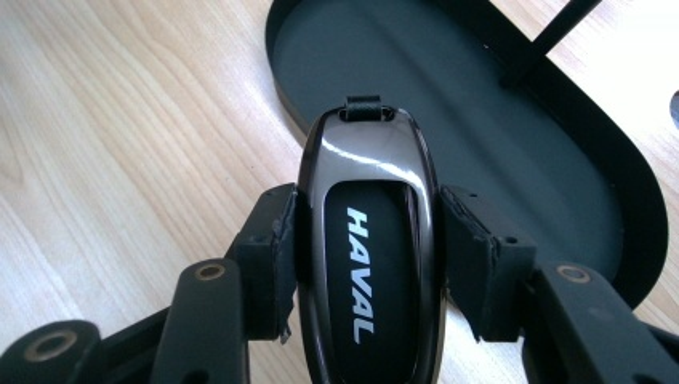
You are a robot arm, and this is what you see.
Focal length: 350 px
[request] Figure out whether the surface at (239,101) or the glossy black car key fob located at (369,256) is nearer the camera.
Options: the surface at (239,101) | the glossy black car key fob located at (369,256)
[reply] the glossy black car key fob located at (369,256)
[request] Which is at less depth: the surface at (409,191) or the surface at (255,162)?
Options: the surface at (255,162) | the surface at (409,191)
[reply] the surface at (409,191)
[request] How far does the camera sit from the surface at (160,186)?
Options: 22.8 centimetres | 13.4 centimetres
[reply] 22.8 centimetres
